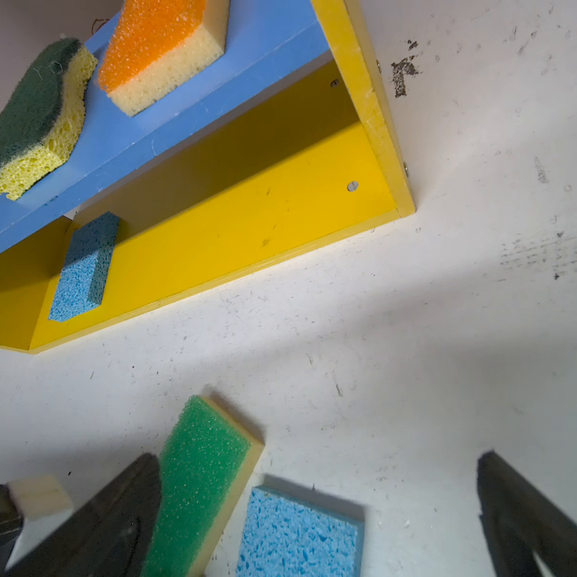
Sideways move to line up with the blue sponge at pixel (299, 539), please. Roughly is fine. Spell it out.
one centimetre left
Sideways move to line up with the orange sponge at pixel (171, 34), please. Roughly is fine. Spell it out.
seven centimetres left
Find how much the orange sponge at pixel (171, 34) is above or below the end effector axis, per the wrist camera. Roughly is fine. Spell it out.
twelve centimetres up
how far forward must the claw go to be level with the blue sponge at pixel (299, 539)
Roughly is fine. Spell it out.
four centimetres
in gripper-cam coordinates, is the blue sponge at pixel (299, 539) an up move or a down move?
down
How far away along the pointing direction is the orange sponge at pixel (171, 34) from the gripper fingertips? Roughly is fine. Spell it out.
thirteen centimetres
